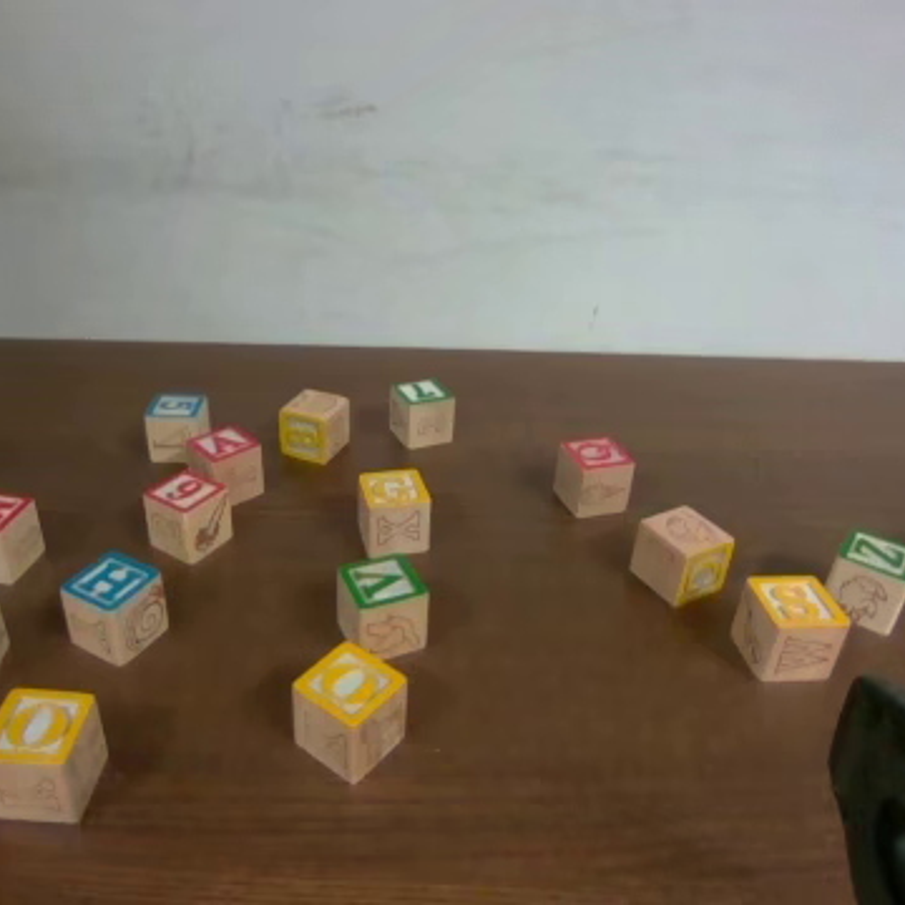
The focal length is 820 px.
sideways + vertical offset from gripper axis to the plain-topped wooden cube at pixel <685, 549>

right: 134 mm, then down: 125 mm

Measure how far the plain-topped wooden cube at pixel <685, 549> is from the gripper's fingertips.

approx 298 mm

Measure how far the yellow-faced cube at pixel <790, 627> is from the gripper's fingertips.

approx 279 mm

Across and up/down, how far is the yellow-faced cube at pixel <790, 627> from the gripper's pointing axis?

right: 161 mm, then down: 130 mm

